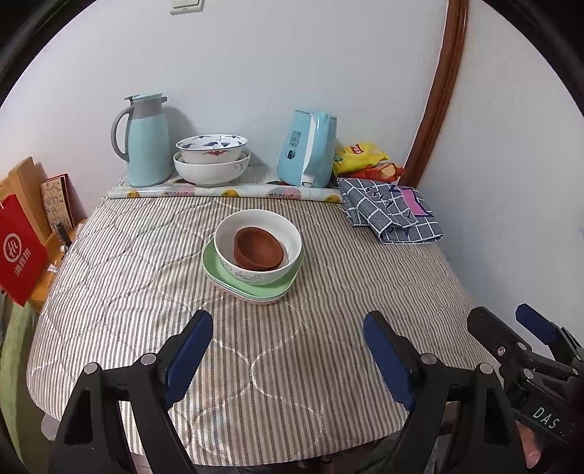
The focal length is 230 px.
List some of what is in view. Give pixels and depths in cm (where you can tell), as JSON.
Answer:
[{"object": "blue electric kettle", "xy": [308, 150], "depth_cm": 48.3}, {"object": "folded checked cloth", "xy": [391, 212]}, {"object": "pale blue thermos jug", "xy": [146, 142], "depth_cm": 40.8}]

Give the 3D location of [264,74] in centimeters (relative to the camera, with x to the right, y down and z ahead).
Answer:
(-6.5, -48.1, 46.0)

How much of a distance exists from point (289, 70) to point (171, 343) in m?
0.659

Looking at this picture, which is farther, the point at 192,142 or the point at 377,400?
the point at 192,142

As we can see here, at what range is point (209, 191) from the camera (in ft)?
1.554

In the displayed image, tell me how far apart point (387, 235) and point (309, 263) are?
21.3 centimetres

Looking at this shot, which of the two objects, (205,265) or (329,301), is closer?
(205,265)

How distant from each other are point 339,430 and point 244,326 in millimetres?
190

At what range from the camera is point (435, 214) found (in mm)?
653

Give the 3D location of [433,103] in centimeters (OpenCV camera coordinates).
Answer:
(49.4, -51.3, 51.2)

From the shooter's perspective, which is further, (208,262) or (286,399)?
(208,262)

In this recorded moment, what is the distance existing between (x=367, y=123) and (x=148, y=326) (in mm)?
767

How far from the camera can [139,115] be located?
35.9 centimetres

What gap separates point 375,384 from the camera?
0.839 ft

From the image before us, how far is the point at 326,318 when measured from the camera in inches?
12.60

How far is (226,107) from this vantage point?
507 millimetres

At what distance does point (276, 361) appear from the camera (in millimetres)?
265

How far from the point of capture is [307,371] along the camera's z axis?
261 mm
